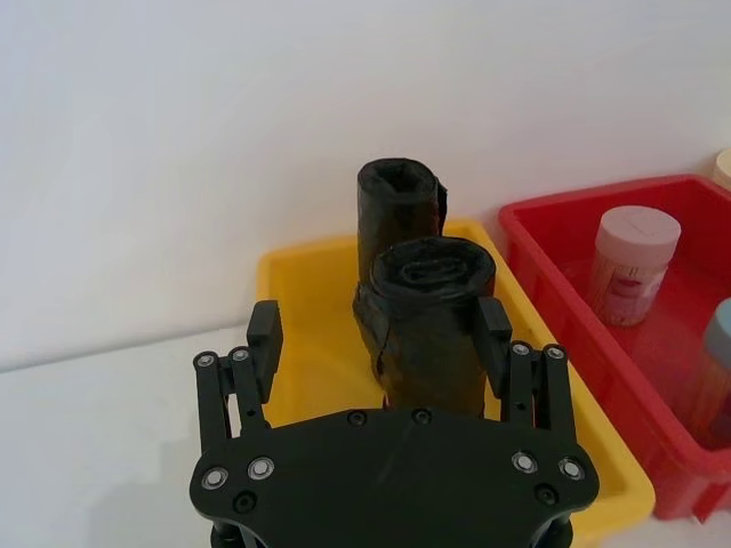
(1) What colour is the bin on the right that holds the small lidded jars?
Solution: Red
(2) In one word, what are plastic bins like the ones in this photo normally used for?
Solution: Storage
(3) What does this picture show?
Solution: A black gripper reaches toward two black rolls in a yellow bin, next to a red bin holding small jars with pastel lids, against a white wall.
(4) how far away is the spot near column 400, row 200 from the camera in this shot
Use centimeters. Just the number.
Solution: 22.0
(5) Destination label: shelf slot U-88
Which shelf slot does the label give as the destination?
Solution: U-88
